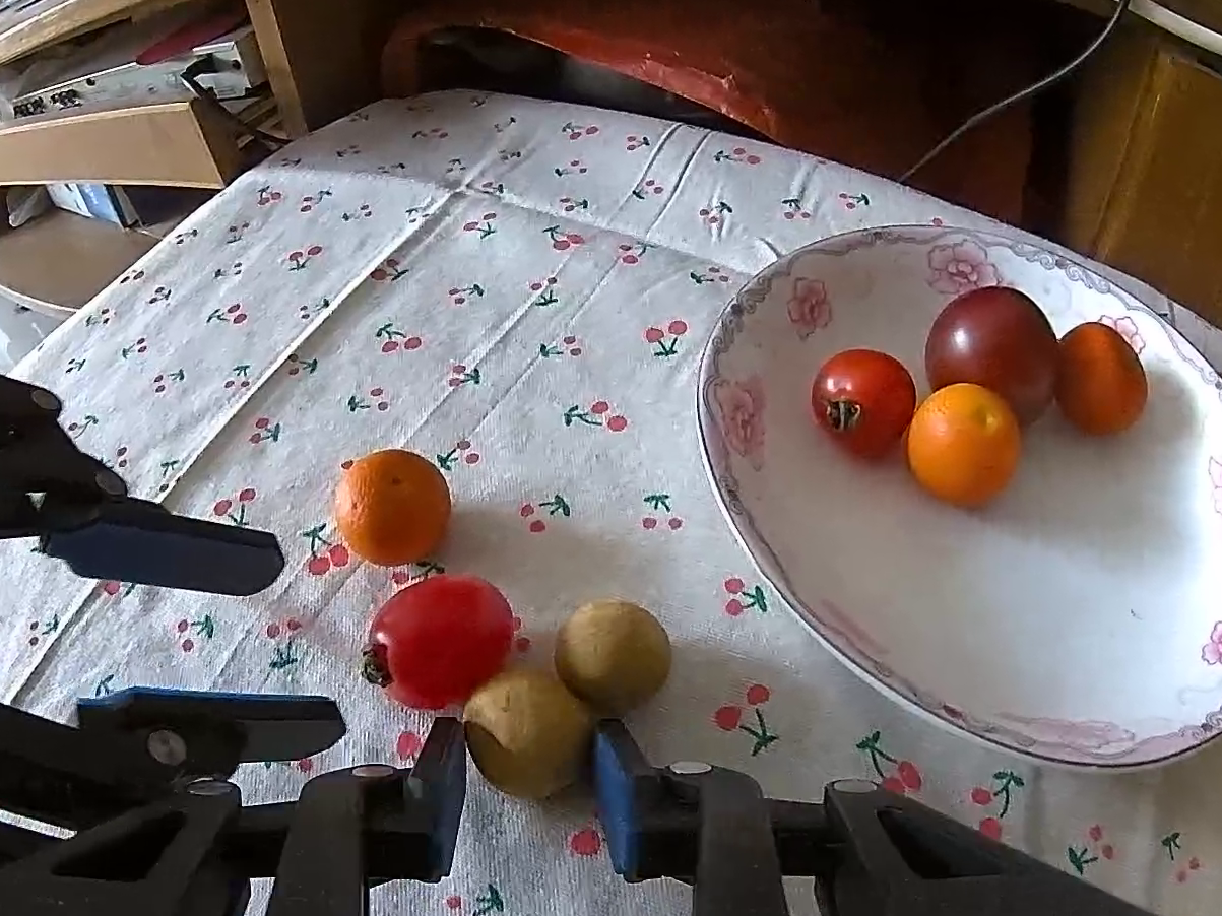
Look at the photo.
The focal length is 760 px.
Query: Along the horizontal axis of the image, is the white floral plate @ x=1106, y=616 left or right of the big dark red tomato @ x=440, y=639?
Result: right
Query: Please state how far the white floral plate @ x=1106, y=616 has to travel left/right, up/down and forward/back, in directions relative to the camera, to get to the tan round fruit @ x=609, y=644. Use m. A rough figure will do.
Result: 0.13 m to the left / 0.00 m down / 0.01 m forward
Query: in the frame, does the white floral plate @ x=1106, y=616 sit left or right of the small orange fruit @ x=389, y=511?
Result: right
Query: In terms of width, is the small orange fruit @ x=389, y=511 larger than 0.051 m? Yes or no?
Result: no
